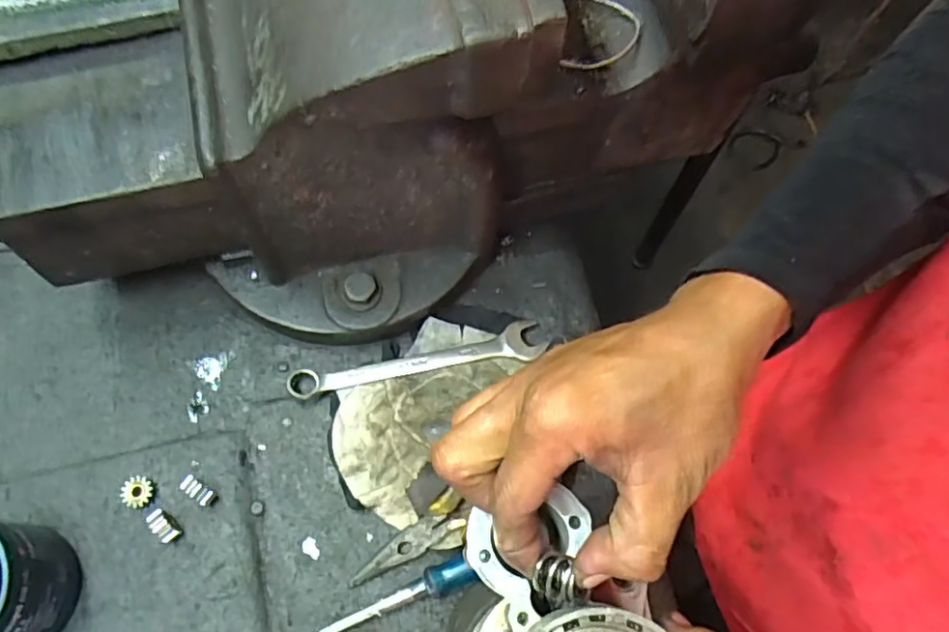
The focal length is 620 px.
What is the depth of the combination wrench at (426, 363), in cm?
49.3
